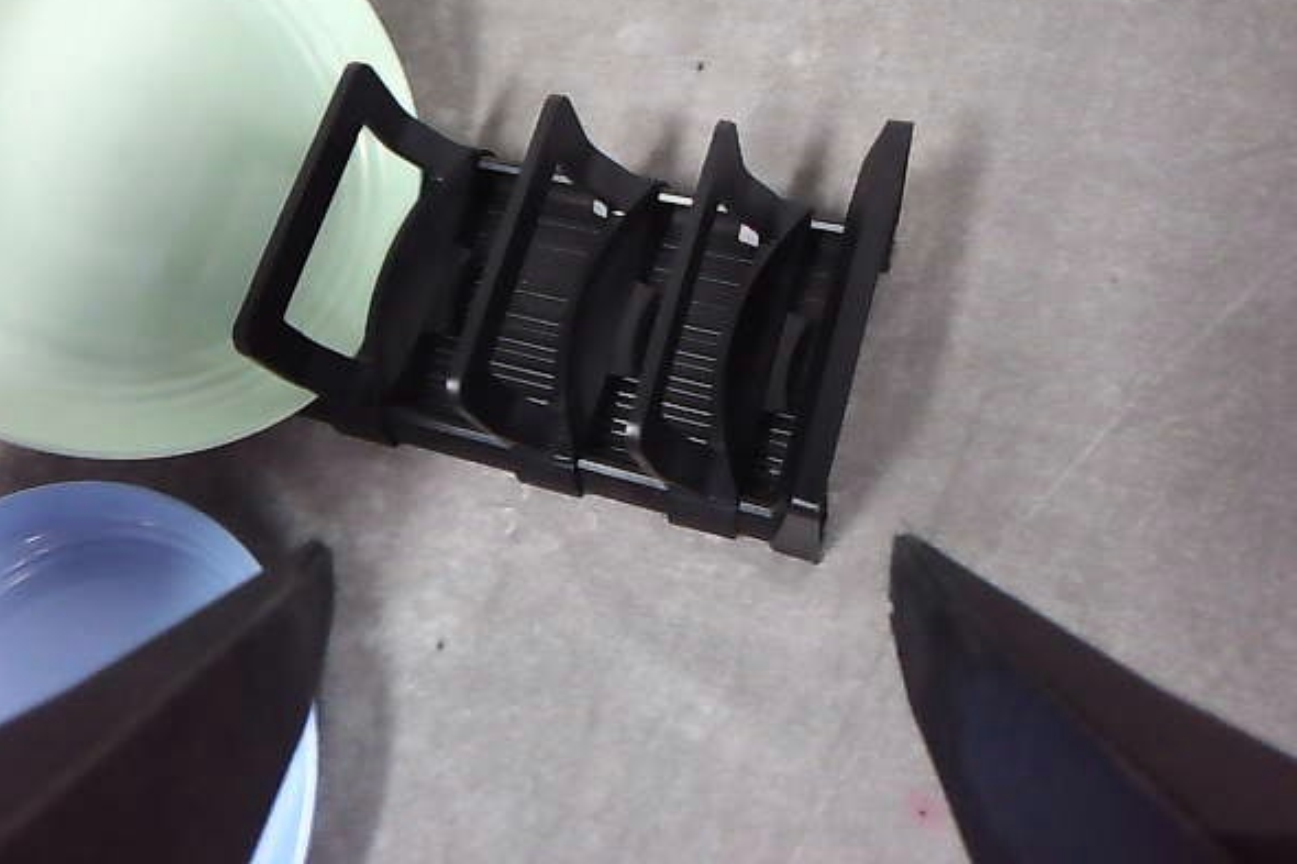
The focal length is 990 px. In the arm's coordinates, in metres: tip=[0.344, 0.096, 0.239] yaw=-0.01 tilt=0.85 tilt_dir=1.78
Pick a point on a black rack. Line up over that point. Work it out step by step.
Black rack: at (590, 330)
Spot straight below the gripper: (772, 719)
Error right in the picture ≈ -0.050 m
Error up in the picture ≈ 0.121 m
Picture right, in the arm's axes = (cos(yaw), sin(yaw)) = (cos(-0.01), sin(-0.01)) = (1.000, -0.010)
Picture up, in the arm's axes = (-sin(yaw), cos(yaw)) = (0.010, 1.000)
Move = error right · picture right + error up · picture up = -0.050 · (1.000, -0.010) + 0.121 · (0.010, 1.000) = (-0.049, 0.121) m
Goal = tip + move = (0.344, 0.096) + (-0.049, 0.121) = (0.295, 0.217) m
Distance to move = √((-0.049)² + 0.121²) = 0.131 m
Lined up to begin with (within 0.02 m)? 0.131 ≥ 0.02, so no
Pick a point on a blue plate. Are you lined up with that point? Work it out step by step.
Blue plate: at (53, 579)
Spot straight below the gripper: (772, 719)
Error right in the picture ≈ -0.259 m
Error up in the picture ≈ 0.050 m
Picture right, in the arm's axes = (cos(yaw), sin(yaw)) = (cos(-0.01), sin(-0.01)) = (1.000, -0.010)
Picture up, in the arm's axes = (-sin(yaw), cos(yaw)) = (0.010, 1.000)
Move = error right · picture right + error up · picture up = -0.259 · (1.000, -0.010) + 0.050 · (0.010, 1.000) = (-0.259, 0.053) m
Goal = tip + move = (0.344, 0.096) + (-0.259, 0.053) = (0.085, 0.149) m
Distance to move = √((-0.259)² + 0.053²) = 0.264 m
Lined up (within 0.02 m)? 0.264 ≥ 0.02, so no
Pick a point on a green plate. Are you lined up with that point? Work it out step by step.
Green plate: at (126, 38)
Spot straight below the gripper: (772, 719)
Error right in the picture ≈ -0.191 m
Error up in the picture ≈ 0.207 m
Picture right, in the arm's axes = (cos(yaw), sin(yaw)) = (cos(-0.01), sin(-0.01)) = (1.000, -0.010)
Picture up, in the arm's axes = (-sin(yaw), cos(yaw)) = (0.010, 1.000)
Move = error right · picture right + error up · picture up = -0.191 · (1.000, -0.010) + 0.207 · (0.010, 1.000) = (-0.189, 0.209) m
Goal = tip + move = (0.344, 0.096) + (-0.189, 0.209) = (0.155, 0.305) m
Distance to move = √((-0.189)² + 0.209²) = 0.282 m
Lined up (within 0.02 m)? 0.282 ≥ 0.02, so no
